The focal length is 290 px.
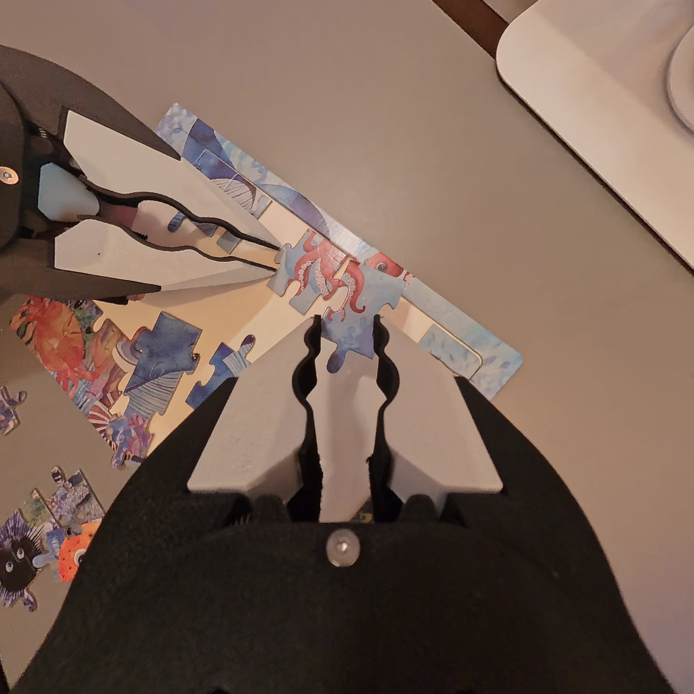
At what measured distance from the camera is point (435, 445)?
0.235ft

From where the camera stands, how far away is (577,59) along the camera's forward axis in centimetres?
16.4

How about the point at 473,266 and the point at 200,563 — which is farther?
the point at 473,266

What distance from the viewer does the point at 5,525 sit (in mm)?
212

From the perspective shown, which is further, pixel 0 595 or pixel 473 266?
pixel 0 595

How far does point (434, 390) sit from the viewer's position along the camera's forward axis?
0.291 feet

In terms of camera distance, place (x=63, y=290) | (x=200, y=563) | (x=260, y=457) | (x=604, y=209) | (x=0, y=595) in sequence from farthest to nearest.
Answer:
1. (x=0, y=595)
2. (x=604, y=209)
3. (x=63, y=290)
4. (x=260, y=457)
5. (x=200, y=563)

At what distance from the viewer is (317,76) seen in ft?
0.656

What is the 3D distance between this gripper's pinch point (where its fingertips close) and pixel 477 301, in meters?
0.076

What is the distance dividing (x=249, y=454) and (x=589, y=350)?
0.173 m

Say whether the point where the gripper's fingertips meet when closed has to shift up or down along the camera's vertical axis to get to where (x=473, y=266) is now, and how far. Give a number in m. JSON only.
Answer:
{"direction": "up", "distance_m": 0.032}

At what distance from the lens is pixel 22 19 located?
26.3cm

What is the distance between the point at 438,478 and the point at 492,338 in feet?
0.395

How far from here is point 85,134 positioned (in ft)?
0.405

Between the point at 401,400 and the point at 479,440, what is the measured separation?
0.88 inches

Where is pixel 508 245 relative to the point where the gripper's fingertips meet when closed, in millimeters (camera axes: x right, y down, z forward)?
(91, -43, 13)

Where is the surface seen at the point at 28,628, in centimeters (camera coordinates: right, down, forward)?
(-21.8, 19.2, 19.9)

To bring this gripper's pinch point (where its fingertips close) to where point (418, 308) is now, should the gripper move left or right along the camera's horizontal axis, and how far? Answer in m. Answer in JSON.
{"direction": "right", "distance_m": 0.042}

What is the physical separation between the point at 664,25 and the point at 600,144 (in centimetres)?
7.1

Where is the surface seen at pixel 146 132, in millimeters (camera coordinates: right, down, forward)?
(-91, -98, 133)

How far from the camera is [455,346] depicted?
0.166 metres

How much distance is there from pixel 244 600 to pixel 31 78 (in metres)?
0.190

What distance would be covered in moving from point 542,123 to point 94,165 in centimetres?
23.2

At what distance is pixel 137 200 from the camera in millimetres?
147

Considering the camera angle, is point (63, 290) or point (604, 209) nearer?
point (63, 290)

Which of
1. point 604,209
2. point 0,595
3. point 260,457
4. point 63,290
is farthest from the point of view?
point 0,595

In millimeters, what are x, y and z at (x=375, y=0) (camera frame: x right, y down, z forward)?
(19, -234, 197)
